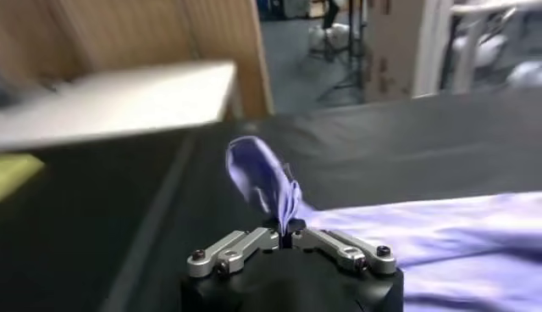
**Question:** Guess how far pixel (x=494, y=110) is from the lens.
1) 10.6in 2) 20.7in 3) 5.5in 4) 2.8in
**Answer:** 2

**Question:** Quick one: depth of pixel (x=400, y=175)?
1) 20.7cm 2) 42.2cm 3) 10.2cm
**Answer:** 2

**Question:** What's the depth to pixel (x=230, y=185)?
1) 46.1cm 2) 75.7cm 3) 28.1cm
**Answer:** 1

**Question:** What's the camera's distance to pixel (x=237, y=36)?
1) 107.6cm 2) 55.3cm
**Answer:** 1

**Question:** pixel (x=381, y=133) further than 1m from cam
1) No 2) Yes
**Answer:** 1

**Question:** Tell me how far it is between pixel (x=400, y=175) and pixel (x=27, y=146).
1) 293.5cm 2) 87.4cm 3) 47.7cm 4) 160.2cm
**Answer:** 2

